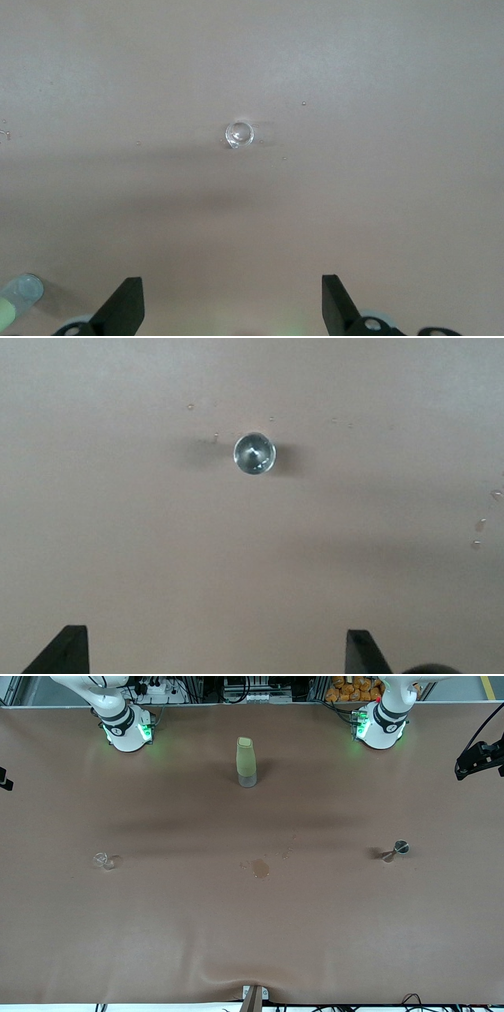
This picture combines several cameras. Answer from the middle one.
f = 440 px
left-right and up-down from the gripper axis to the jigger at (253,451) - right by 2.0 centimeters, up by 7.1 centimeters
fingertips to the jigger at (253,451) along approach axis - 36.2 centimeters
